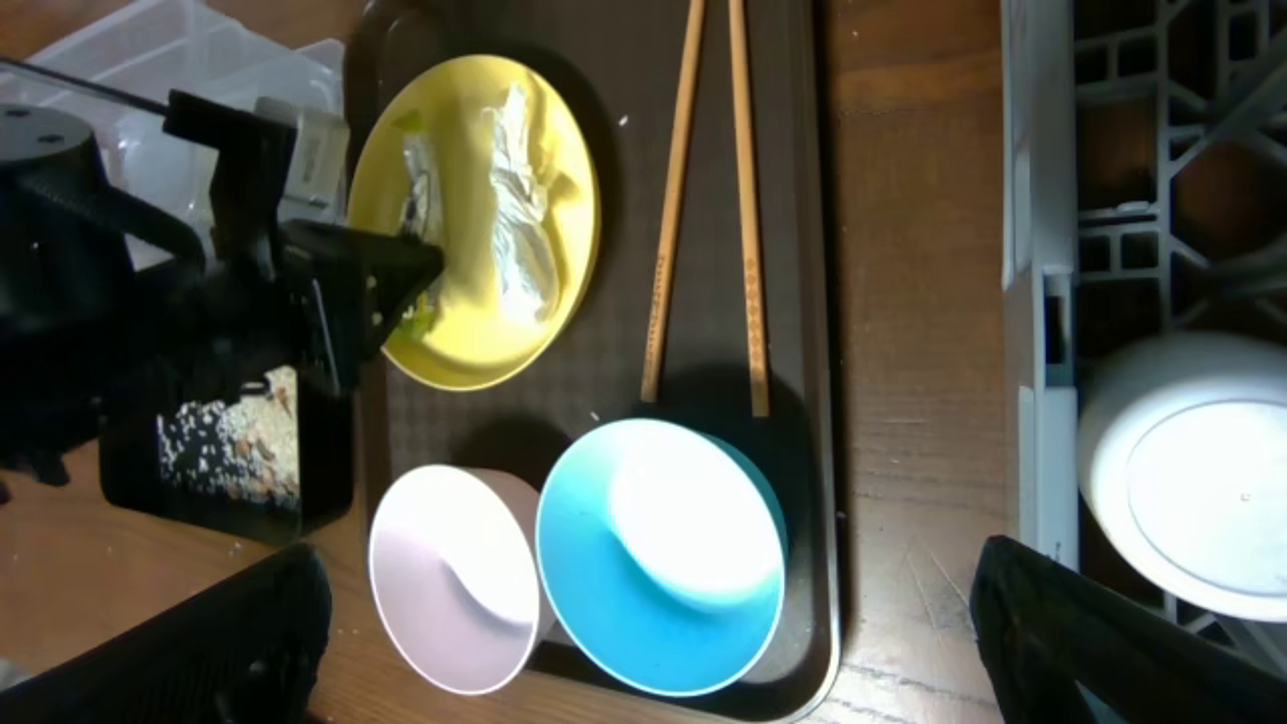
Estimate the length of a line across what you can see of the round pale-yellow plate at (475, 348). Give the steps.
Real size ≈ 17.9 cm
Edges: (437, 68), (518, 371)
Size in pixels = √((518 - 437)² + (371 - 68)²) = 314 px
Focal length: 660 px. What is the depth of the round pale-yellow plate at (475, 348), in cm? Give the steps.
Distance from the camera = focal length × real size / size in pixels = 660 × 17.9 / 314 = 37.6 cm
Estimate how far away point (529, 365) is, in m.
0.366
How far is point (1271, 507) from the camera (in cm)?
14.3
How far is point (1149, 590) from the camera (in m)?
0.229
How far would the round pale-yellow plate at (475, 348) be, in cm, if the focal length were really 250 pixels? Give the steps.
Distance from the camera = focal length × real size / size in pixels = 250 × 17.9 / 314 = 14.3 cm
